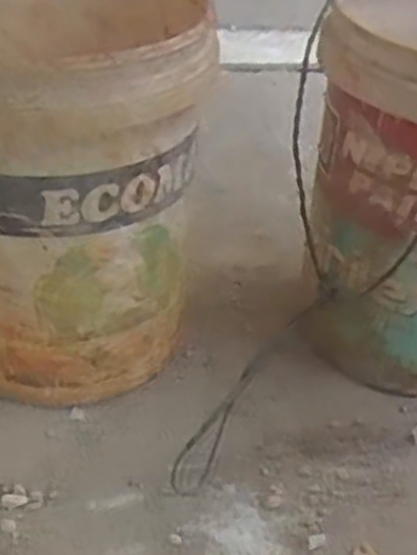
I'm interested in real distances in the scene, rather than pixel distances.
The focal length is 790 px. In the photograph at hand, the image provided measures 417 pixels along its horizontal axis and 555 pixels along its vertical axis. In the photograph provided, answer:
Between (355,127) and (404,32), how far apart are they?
0.20 m

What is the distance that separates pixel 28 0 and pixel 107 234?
28.9cm

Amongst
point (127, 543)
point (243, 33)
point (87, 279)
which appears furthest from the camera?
point (243, 33)

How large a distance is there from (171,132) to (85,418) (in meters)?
0.31

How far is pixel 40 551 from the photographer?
25.36 inches

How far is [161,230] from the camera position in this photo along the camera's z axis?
75.1 cm

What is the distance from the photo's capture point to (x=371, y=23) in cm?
86.0

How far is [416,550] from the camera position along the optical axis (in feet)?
2.12

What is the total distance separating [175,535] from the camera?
0.66 m

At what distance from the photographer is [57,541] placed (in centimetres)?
65.7

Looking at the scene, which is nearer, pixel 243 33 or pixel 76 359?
pixel 76 359

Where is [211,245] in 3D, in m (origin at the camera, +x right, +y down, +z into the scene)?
(0.005, -0.044, 1.104)

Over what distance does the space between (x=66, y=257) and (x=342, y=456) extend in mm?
323

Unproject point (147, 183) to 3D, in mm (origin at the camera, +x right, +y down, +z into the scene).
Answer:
(-53, -82, 700)

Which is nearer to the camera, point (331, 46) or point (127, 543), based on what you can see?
point (127, 543)

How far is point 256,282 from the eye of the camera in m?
1.01

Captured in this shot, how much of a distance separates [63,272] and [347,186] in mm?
289

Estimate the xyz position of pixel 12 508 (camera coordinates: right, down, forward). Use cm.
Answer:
(-17.5, 20.6, 69.4)

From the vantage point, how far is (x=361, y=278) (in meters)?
0.81

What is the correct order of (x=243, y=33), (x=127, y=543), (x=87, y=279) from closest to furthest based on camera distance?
(x=127, y=543)
(x=87, y=279)
(x=243, y=33)

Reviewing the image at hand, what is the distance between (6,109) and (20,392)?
0.31 meters

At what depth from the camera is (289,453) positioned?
0.75 meters
